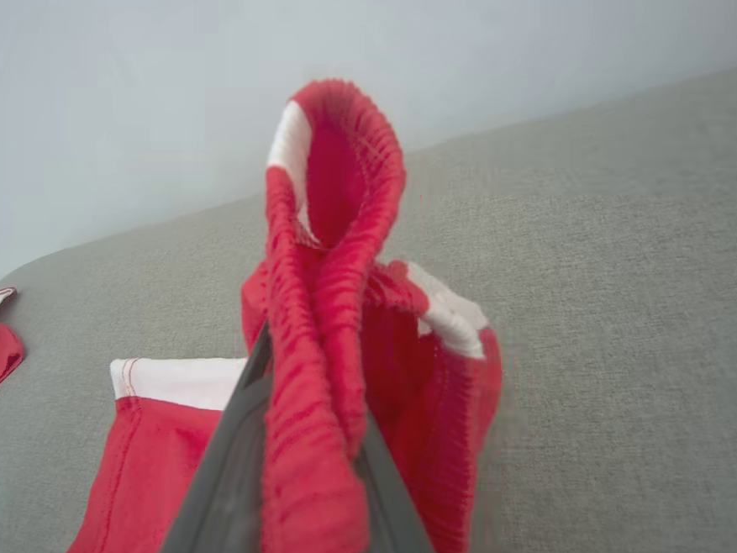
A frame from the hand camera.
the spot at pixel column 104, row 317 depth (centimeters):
32.5
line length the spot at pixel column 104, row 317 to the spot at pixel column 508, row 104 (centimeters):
44.8
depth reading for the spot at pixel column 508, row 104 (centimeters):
45.6
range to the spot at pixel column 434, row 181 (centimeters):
30.6
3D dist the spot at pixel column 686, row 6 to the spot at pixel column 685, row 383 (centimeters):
37.4
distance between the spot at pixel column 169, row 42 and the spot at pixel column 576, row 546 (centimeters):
52.5
